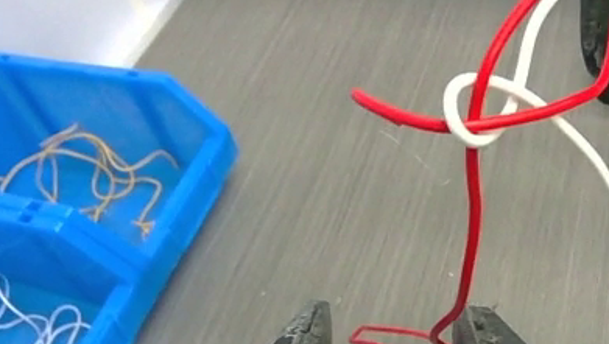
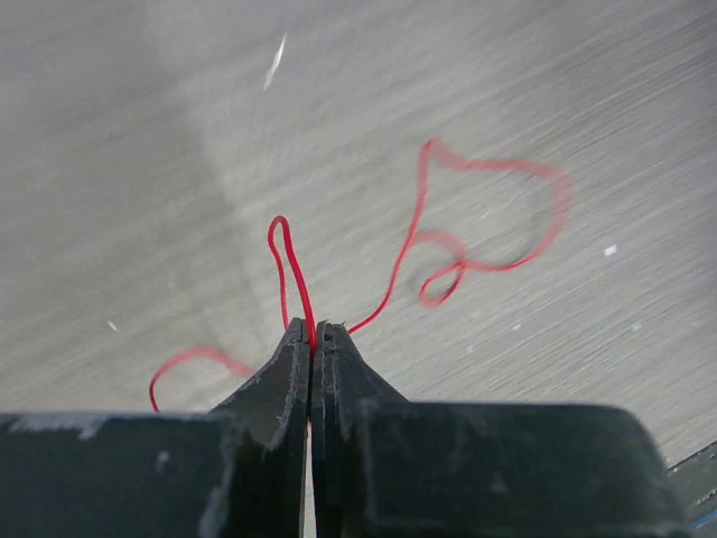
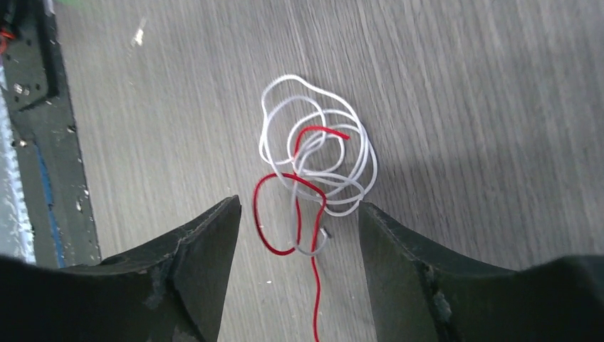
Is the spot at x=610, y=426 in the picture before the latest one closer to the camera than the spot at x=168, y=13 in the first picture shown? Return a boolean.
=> True
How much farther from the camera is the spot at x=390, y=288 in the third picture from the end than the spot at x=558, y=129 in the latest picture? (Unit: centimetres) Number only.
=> 40.4
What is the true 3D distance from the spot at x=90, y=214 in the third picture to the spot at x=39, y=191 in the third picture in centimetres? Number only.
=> 7.9
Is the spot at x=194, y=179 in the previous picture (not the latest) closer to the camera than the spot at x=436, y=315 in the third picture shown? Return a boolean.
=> False
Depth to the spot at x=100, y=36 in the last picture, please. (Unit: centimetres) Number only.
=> 24.5
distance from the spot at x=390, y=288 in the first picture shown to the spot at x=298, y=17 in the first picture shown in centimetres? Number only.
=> 38.1
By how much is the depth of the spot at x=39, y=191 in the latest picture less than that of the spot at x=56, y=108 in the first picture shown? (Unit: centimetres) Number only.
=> 37.0
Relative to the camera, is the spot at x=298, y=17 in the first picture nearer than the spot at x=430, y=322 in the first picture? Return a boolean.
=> False
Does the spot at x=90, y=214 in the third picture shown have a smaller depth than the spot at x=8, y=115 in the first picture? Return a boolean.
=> True
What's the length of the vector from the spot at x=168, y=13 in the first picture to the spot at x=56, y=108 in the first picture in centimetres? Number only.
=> 23.5
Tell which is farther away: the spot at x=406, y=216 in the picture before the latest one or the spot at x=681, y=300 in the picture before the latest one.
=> spot at x=681, y=300 in the picture before the latest one
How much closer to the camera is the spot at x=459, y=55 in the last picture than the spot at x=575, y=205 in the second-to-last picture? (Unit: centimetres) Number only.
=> 17.5
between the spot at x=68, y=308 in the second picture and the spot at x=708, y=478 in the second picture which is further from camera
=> spot at x=708, y=478 in the second picture
